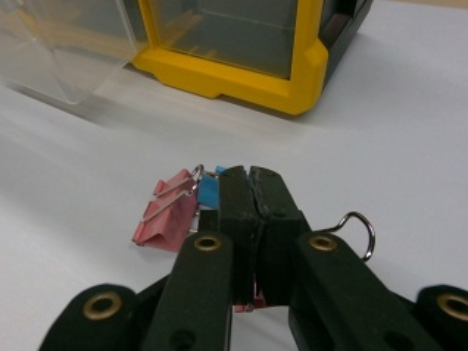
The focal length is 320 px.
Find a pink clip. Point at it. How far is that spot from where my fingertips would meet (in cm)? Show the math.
Where the fingertips would meet: pixel (245, 193), depth ≈ 11.2 cm
Pink clip: pixel (162, 228), depth ≈ 15.6 cm
Ahead = object depth - fingertip depth = 15.6 - 11.2 = 4.4 cm
Right of the fingertips ≈ -3.7 cm
Down from the fingertips ≈ 2.0 cm
Total distance = sqrt(ahead^2 + right^2 + down^2) = sqrt(4.4^2 + (-3.7)^2 + 2.0^2) = 6.1 cm
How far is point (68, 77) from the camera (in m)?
0.206
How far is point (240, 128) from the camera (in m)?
0.227
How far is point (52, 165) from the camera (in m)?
0.219
